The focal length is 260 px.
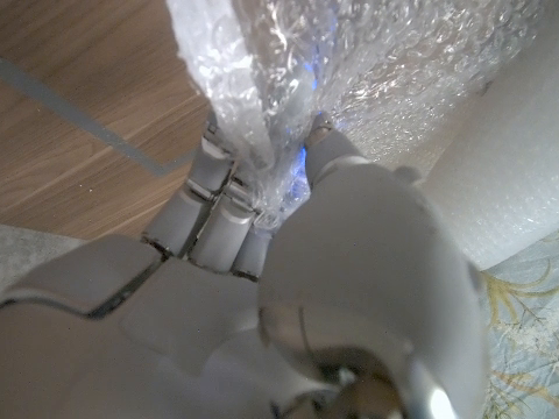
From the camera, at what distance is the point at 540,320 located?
0.476 m

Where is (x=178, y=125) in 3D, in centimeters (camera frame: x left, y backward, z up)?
(13.7, -34.3, 10.5)

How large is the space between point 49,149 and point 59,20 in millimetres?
148

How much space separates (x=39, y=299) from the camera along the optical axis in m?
0.051

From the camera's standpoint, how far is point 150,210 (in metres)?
0.486

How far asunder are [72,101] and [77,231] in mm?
282

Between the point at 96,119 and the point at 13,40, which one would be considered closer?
the point at 13,40

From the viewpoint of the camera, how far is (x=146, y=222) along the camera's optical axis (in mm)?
520

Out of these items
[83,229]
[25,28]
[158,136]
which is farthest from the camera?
[83,229]

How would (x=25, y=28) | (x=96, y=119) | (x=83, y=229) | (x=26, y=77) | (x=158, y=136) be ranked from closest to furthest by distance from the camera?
1. (x=25, y=28)
2. (x=26, y=77)
3. (x=96, y=119)
4. (x=158, y=136)
5. (x=83, y=229)

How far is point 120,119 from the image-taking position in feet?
0.968

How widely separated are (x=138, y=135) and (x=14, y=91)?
0.120 m

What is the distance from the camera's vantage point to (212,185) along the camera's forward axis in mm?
108

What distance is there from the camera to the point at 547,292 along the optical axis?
1.573 feet

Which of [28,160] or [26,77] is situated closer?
[26,77]

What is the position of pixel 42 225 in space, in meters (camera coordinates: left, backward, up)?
(0.383, -0.390, -0.023)

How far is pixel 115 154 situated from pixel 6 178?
0.124m

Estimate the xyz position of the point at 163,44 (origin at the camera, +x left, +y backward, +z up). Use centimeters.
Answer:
(11.4, -25.1, 14.9)

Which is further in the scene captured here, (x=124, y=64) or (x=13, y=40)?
(x=124, y=64)

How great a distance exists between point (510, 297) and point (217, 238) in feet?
1.956

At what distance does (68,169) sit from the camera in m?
0.320

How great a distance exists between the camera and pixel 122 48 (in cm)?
23.7

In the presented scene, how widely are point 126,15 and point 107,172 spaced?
0.208 m
